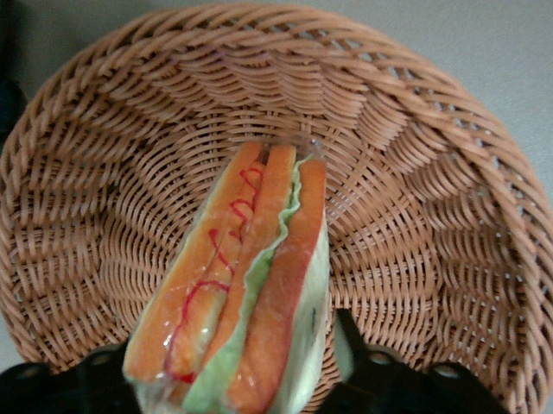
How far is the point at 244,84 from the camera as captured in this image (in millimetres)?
161

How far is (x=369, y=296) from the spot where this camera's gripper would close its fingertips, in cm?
7.1

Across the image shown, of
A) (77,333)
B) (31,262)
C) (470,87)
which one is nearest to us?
(470,87)

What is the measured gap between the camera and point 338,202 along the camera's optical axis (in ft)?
0.595

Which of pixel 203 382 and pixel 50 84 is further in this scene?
pixel 50 84

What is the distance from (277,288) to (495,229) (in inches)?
3.98

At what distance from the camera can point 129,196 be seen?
20.7cm

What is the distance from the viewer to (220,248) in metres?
0.114

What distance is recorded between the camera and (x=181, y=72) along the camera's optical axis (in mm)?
154

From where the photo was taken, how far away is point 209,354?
0.291 feet

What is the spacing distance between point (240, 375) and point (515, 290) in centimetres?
12.6

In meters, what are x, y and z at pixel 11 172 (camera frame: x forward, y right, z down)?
(0.166, -0.133, -0.020)

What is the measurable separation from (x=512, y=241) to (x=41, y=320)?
0.853ft

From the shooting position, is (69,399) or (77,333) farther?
(77,333)

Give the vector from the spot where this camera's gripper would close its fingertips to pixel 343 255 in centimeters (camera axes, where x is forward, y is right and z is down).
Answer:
(2.6, 4.9, -2.7)

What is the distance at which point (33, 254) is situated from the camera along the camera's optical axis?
19.6 cm

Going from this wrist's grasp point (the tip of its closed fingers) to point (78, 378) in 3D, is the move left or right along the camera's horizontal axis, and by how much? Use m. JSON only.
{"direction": "left", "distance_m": 0.050}

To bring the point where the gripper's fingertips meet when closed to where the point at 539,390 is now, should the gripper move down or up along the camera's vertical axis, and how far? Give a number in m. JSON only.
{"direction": "down", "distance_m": 0.027}

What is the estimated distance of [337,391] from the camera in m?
0.088

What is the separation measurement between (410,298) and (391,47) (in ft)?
0.442

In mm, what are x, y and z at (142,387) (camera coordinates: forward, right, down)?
(90, -37, 48)

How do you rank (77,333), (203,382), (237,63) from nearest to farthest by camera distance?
(203,382) < (237,63) < (77,333)

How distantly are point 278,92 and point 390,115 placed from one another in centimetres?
5.4

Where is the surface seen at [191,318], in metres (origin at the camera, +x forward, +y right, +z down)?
(0.096, -0.025, 0.031)

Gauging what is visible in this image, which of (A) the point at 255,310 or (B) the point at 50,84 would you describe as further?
(B) the point at 50,84

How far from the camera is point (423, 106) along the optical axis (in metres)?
0.123

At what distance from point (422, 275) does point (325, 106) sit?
0.107 metres
